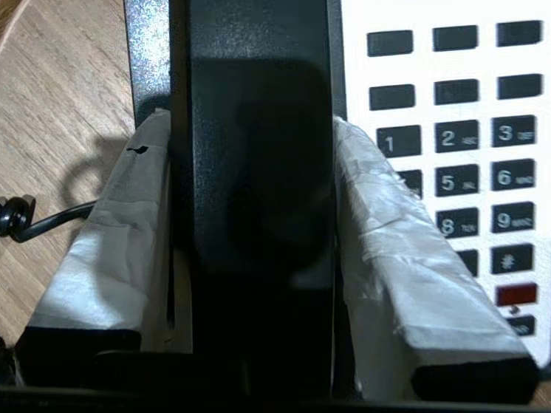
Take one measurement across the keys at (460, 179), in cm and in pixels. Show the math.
True size ~ 1.5 cm
Edge pixels: (435, 182), (477, 178)
Apparent size = sqrt((477 - 435)**2 + (182 - 178)**2) = 42 px
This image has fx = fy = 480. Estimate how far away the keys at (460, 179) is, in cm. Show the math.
Distance from the camera = focal length * true size / apparent size = 480 * 1.5 / 42 = 17.1 cm
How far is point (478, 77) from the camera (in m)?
0.159
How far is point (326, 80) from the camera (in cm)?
9.5
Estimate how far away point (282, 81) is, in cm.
9.5
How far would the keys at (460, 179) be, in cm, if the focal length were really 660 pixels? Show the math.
Distance from the camera = focal length * true size / apparent size = 660 * 1.5 / 42 = 23.6 cm
